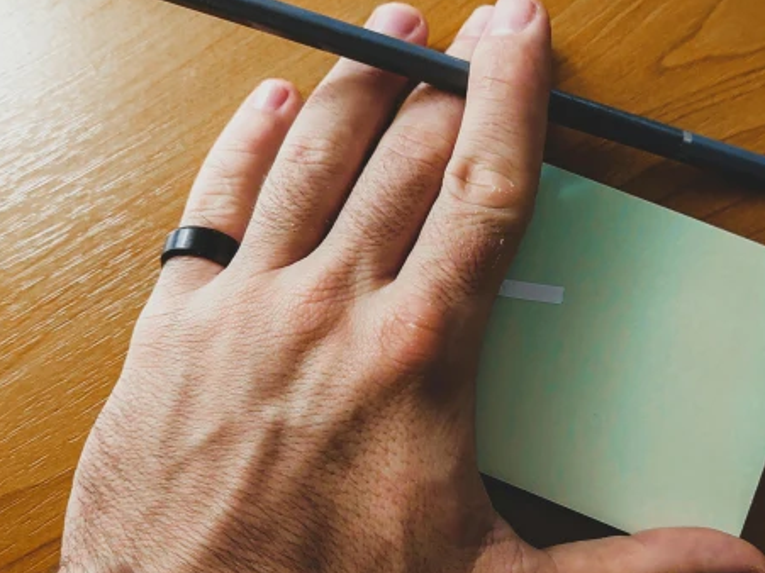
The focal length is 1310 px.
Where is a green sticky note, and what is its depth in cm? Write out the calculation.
Location: (640, 360)
Opposite edges: (626, 529), (650, 204)
Apparent size = √((650 - 626)² + (529 - 204)²) = 326 px
True size ≈ 8.0 cm
Depth = focal length × true size / apparent size = 1310 × 8.0 / 326 = 32.1 cm
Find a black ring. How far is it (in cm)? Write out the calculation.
Location: (201, 244)
Opposite edges: (165, 244), (238, 246)
Apparent size = √((238 - 165)² + (246 - 244)²) = 73 px
True size ≈ 1.8 cm
Depth = focal length × true size / apparent size = 1310 × 1.8 / 73 = 32.3 cm
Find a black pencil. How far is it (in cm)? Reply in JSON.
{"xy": [414, 63], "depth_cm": 32.5}
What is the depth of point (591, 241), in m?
0.325
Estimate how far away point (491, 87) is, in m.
0.319
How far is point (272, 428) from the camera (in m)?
0.316
